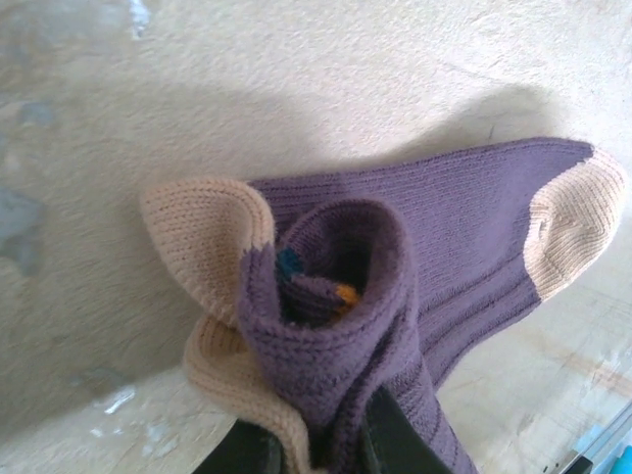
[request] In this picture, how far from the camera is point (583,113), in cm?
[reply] I'd say 17.6 centimetres.
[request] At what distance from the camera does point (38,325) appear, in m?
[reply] It's 0.075 metres away.
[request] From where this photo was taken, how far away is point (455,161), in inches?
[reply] Maybe 4.8 inches.
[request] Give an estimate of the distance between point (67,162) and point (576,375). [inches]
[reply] Approximately 14.1 inches.
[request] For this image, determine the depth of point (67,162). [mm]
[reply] Approximately 69 millimetres.
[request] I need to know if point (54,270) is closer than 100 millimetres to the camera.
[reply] Yes.
